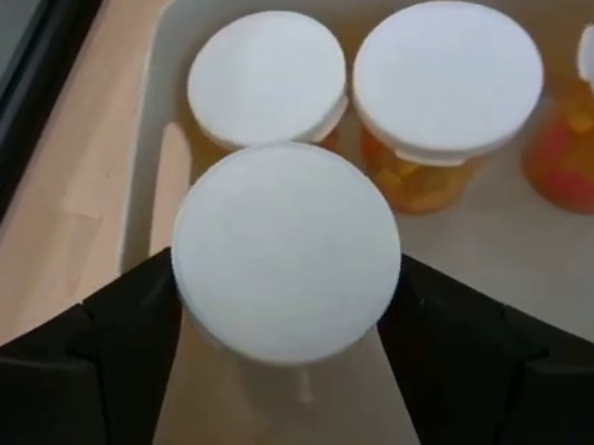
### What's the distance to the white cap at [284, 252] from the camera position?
~9.0 centimetres

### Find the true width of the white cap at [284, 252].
~4.4 centimetres

